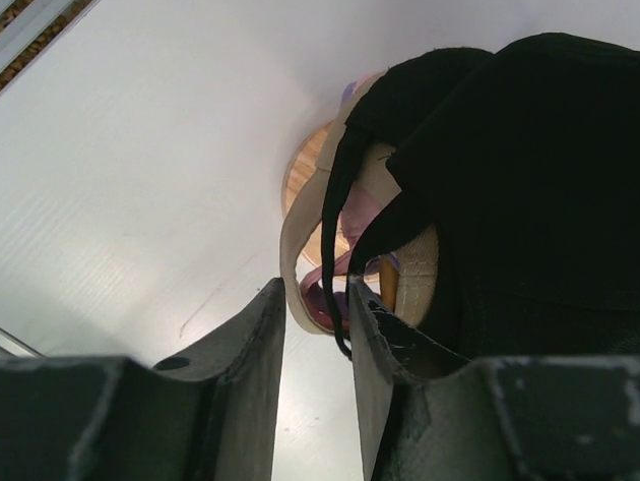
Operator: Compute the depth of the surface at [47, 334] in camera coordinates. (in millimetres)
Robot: Approximately 331 mm
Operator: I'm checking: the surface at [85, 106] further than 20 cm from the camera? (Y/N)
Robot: Y
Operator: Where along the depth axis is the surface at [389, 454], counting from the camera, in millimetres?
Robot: Approximately 68 mm
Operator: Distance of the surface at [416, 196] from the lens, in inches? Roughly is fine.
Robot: Approximately 6 in
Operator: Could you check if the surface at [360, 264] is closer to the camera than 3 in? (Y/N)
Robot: N
